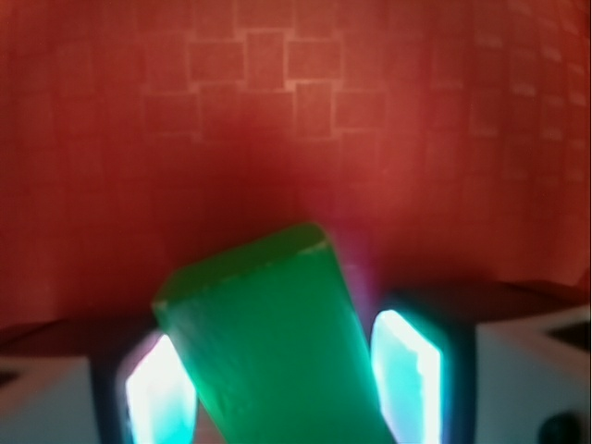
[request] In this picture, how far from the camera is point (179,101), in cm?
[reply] ~6.2 cm
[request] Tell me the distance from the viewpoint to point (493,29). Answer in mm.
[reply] ~62 mm
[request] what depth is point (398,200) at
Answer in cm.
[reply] ~6.9 cm
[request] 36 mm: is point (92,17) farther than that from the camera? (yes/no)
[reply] Yes
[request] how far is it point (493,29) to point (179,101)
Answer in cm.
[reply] ~7.1 cm
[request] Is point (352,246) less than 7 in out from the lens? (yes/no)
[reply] Yes
